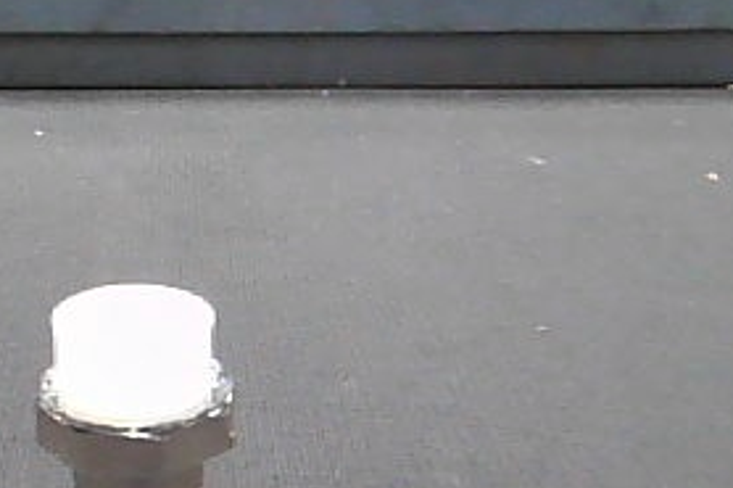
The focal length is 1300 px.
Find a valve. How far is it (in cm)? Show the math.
Position in the image: (133, 410)
Endpoints: (38, 437), (233, 437)
Span in pixels = 233 - 38 = 195 px
Real span: about 4.2 cm
Depth = focal length * real span / span in pixels = 1300 * 4.2 / 195 = 28.0 cm
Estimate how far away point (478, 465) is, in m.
0.45
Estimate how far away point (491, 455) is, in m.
0.46
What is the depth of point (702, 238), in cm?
66.2
